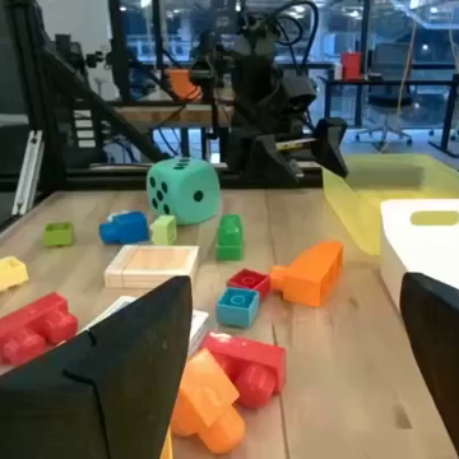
To get the blue block located at x=236, y=310 straight ahead of the gripper, up or down in its camera view? Reply in plain English. Answer: Head down to aim at the blue block located at x=236, y=310.
Looking at the gripper, is the blue block located at x=236, y=310 off to its left or its right? Reply in plain English. Answer: Left, judging by the image.
How much space is there between your fingertips and the orange block located at x=304, y=279, in cm? A rough figure will do. Reply in plain English. Answer: 30 cm, roughly.
